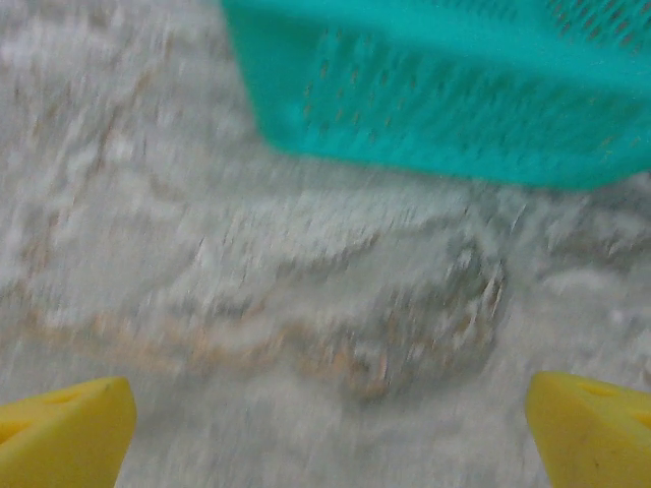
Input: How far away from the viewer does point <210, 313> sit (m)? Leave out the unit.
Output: 0.160
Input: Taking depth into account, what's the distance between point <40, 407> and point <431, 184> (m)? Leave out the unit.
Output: 0.187
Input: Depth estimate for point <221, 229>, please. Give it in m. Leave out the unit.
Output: 0.176
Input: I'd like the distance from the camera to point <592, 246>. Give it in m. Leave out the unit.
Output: 0.220
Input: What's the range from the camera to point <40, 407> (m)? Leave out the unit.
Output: 0.076
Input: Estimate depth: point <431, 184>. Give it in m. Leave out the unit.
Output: 0.212
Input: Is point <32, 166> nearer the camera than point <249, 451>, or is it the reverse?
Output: point <249, 451>
